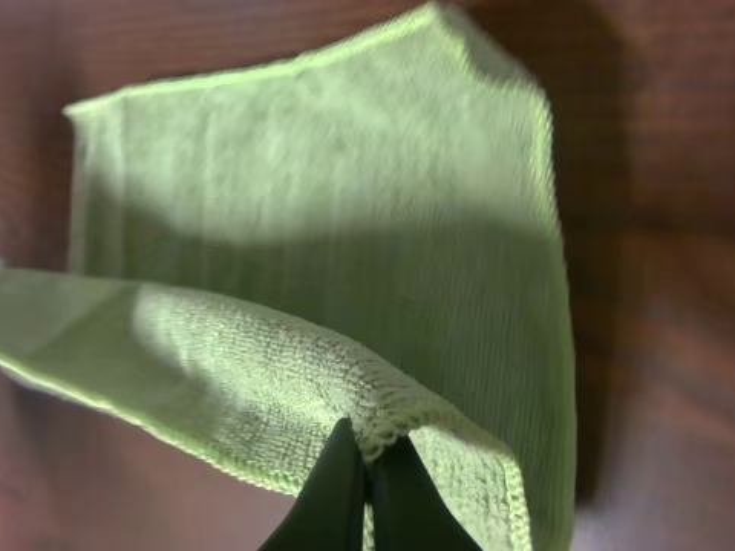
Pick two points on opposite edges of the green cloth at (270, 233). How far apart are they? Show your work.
Real size ≈ 16.3 cm
Opposite edges: (208, 460), (320, 51)
Apparent size = sqrt((320 - 208)^2 + (460 - 51)^2) = 424 px
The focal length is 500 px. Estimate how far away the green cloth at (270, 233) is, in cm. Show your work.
Distance from the camera = focal length * real size / apparent size = 500 * 16.3 / 424 = 19.2 cm
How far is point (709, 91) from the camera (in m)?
0.128
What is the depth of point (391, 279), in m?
0.181
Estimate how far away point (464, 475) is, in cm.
15.2
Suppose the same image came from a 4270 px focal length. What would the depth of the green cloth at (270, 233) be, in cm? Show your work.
Distance from the camera = focal length * real size / apparent size = 4270 * 16.3 / 424 = 164.2 cm
